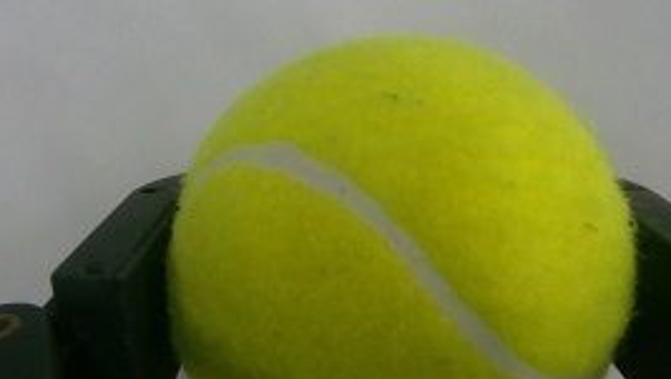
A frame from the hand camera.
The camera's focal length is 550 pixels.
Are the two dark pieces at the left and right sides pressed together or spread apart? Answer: Spread apart.
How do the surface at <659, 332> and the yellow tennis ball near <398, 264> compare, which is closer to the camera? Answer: yellow tennis ball near <398, 264>
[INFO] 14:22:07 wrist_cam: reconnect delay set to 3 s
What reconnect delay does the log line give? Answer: The reconnect delay is set to 3 s.
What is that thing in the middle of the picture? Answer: It is a yellow tennis ball with a pale curved seam.
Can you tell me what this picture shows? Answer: A bright yellow tennis ball sits between the dark jaws of a gripper, against a plain pale grey background.
